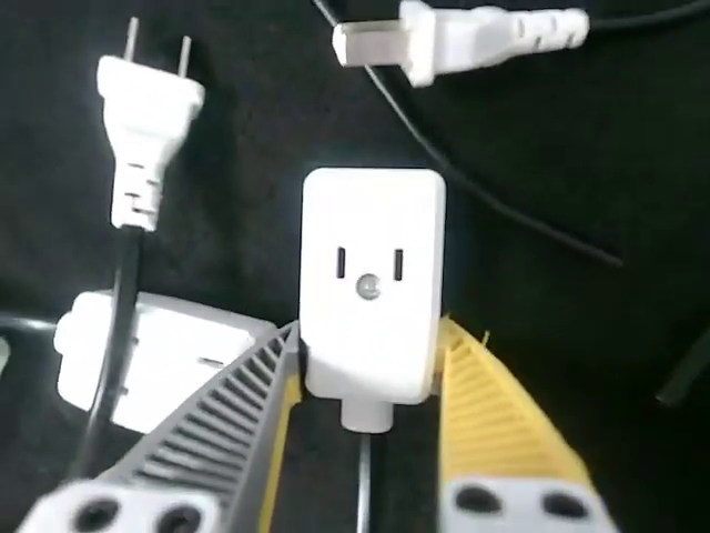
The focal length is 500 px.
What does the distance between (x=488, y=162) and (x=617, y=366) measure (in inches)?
2.17

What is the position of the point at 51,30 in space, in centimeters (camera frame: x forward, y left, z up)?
(14.3, 8.2, 6.5)

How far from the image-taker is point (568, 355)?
117mm

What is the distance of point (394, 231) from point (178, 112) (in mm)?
60

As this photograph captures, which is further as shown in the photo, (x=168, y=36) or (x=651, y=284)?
(x=168, y=36)

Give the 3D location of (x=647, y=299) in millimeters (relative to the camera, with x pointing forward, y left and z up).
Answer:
(114, -68, -9)

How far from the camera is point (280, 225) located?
13.1 centimetres

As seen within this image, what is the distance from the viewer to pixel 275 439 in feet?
0.313

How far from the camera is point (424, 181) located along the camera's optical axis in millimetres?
106

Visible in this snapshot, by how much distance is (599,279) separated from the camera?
0.116m

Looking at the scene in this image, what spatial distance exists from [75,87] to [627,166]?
14.4cm

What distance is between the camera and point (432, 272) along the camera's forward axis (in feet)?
0.346

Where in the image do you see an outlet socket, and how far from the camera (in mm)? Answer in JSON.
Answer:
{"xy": [373, 260], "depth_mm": 107}

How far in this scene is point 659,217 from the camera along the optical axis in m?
0.113

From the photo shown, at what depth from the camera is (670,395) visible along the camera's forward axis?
11.3 centimetres

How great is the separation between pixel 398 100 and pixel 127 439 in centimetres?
11.5

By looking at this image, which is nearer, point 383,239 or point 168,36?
point 383,239
